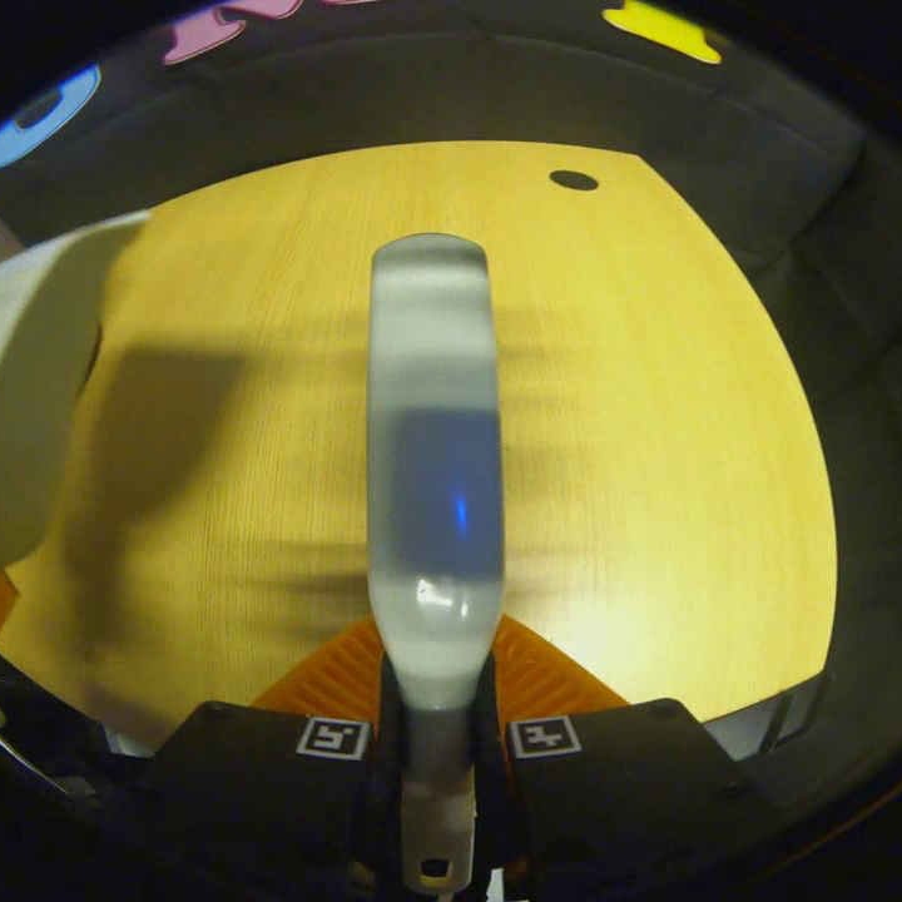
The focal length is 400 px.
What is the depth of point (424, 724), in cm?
8.9
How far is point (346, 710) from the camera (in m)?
0.081
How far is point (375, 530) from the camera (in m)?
0.102
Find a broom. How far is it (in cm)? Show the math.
Pixel: (432, 464)
Edges: (368, 567), (504, 567)
Apparent size = 504 - 368 = 136 px
Physical size ≈ 3.5 cm
Distance from the camera = focal length · physical size / apparent size = 400 · 3.5 / 136 = 10.3 cm
